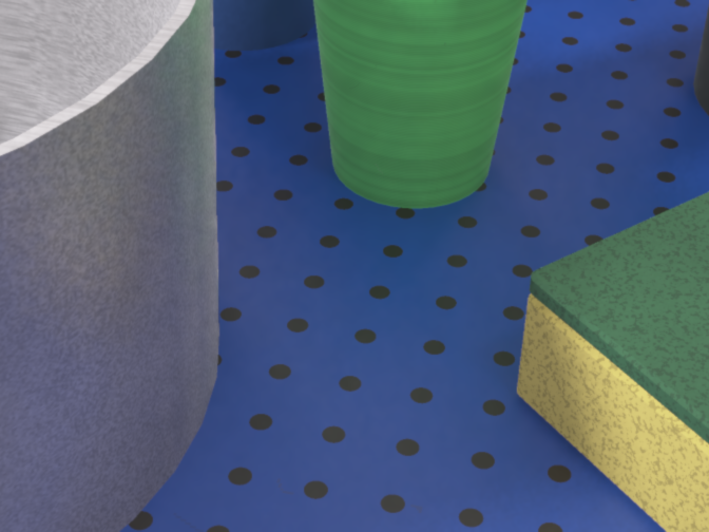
If I'm looking through this camera, how far away is the point at 30,278 in inches?
Answer: 11 in
Looking at this photo, what's the depth of the point at 250,101 in inches?
Answer: 19 in
Let me know the depth of the point at 199,149. (Unit: inches)
Answer: 12 in
Camera-to-point at 518,310 range in inches?
Answer: 16 in
Estimate the true distance between the point at 610,125 and the point at 30,278. (Unit: inches)
Answer: 10 in
Out of the point at 125,476 and the point at 374,96, which one is the farther away?
Answer: the point at 374,96
From this vantage point, how far off is the point at 610,125 in inches?
Answer: 18 in
